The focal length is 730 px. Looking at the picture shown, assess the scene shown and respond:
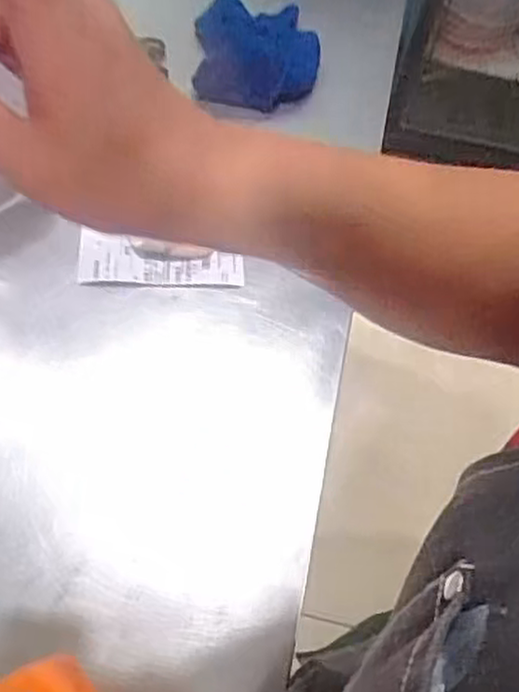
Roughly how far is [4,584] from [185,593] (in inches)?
5.36

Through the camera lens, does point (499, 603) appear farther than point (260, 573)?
No

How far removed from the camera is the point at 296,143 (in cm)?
31.8

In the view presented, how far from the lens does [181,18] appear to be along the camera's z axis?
1106mm

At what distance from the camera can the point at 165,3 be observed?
107.1 centimetres

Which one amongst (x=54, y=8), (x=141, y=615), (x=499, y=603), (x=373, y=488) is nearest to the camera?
(x=499, y=603)

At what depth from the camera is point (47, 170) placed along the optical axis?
0.256m

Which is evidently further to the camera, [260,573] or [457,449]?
[457,449]

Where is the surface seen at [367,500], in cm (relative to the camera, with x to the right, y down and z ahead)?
(19.1, 27.6, 128.5)

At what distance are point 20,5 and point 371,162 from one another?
158 millimetres

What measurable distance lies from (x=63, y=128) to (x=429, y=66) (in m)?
1.416

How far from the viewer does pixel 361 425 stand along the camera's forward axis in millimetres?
1261

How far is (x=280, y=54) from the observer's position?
786 mm

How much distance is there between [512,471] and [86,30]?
195 millimetres

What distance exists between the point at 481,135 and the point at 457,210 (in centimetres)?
145.2

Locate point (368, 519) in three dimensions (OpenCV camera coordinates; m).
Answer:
(0.194, 0.312, 1.286)

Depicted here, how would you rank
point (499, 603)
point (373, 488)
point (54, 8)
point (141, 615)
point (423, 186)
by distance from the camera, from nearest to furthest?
point (499, 603)
point (54, 8)
point (423, 186)
point (141, 615)
point (373, 488)

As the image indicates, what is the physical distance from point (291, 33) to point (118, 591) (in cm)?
56.8

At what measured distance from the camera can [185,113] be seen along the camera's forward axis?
0.282 metres

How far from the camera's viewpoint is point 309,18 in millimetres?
1120

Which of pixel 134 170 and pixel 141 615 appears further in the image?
pixel 141 615

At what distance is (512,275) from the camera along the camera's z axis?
1.135 ft

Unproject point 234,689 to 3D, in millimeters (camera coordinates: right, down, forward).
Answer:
(-17, 242, 488)
